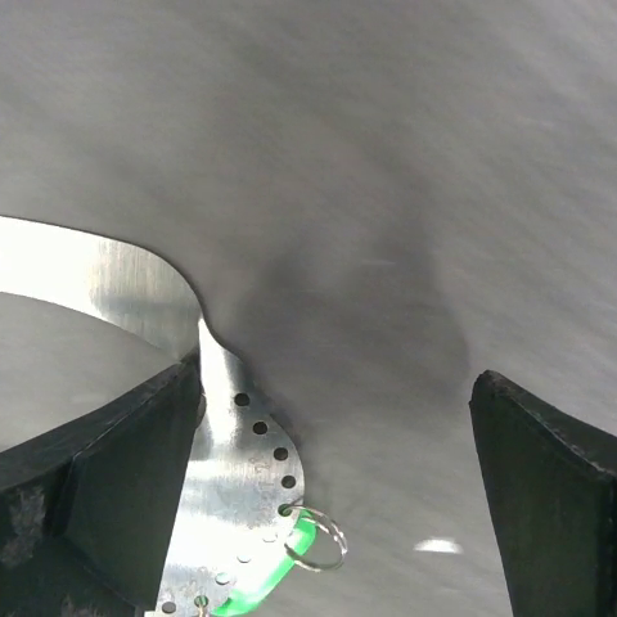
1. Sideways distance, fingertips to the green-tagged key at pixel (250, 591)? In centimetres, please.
left: 2.7
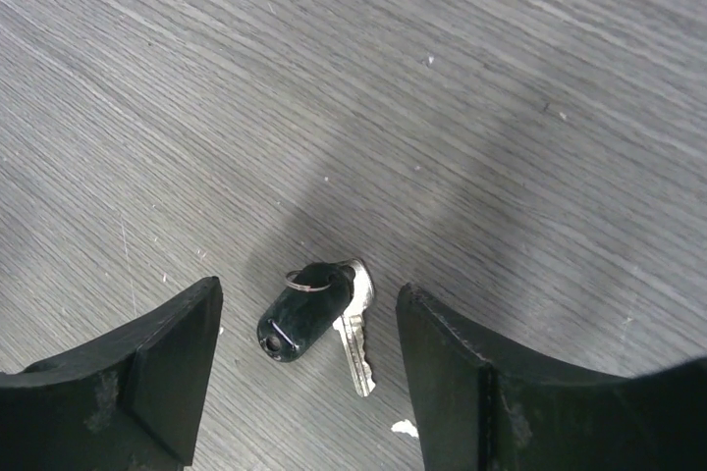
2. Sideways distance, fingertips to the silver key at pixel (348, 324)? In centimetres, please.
right: 1.5
